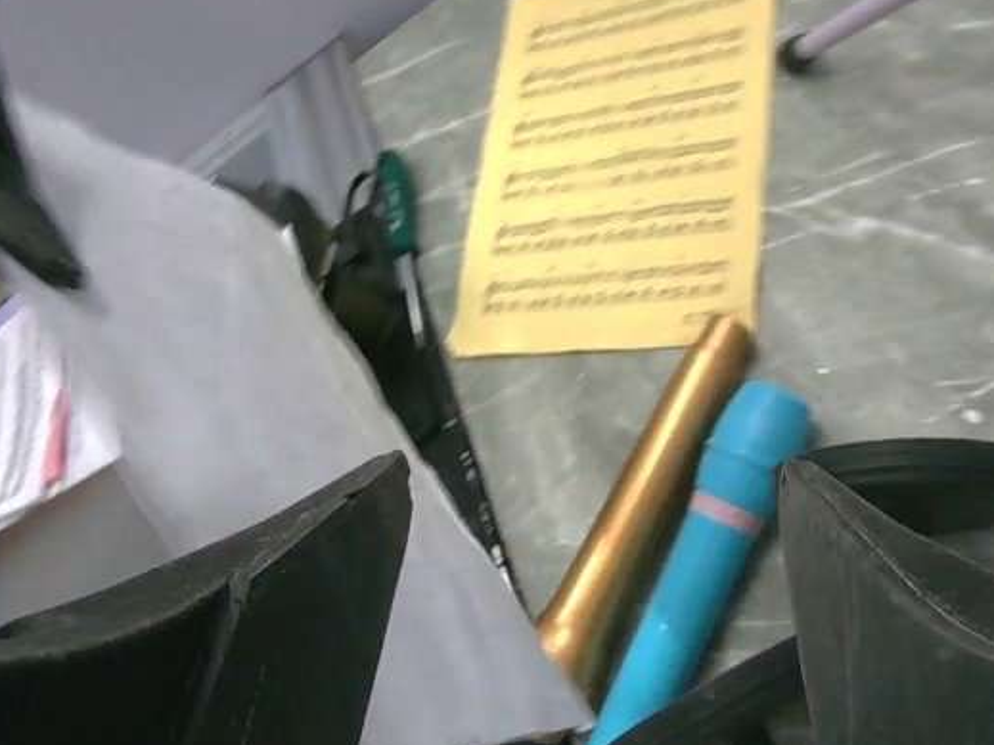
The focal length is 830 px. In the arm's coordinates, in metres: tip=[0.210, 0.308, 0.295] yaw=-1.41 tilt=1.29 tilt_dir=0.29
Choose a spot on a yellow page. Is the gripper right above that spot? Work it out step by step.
Yellow page: pixel (629, 144)
Spot straight below the gripper: (873, 622)
Gap right in the picture: about -0.120 m
Gap up in the picture: about 0.303 m
Picture right, in the arm's axes = (cos(yaw), sin(yaw)) = (cos(-1.41), sin(-1.41)) = (0.160, -0.987)
Picture up, in the arm's axes = (-sin(yaw), cos(yaw)) = (0.987, 0.160)
Move = gap right * picture right + gap up * picture up = -0.120 * (0.160, -0.987) + 0.303 * (0.987, 0.160) = (0.280, 0.167) m
Goal = tip + move = (0.210, 0.308) + (0.280, 0.167) = (0.490, 0.475) m
Length of the move = sqrt(0.280^2 + 0.167^2) = 0.326 m
Lined up (within 0.02 m)? 0.326 >= 0.02, so no
